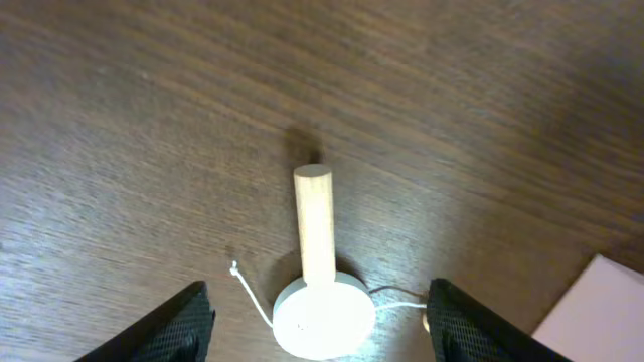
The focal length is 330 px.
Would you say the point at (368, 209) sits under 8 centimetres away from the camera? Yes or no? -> no
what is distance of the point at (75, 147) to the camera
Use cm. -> 13.1 centimetres
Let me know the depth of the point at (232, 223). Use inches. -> 5.8 inches
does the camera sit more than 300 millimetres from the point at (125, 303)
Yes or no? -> no
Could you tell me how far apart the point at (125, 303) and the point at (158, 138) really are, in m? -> 0.084 metres
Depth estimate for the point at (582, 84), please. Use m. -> 0.142 metres
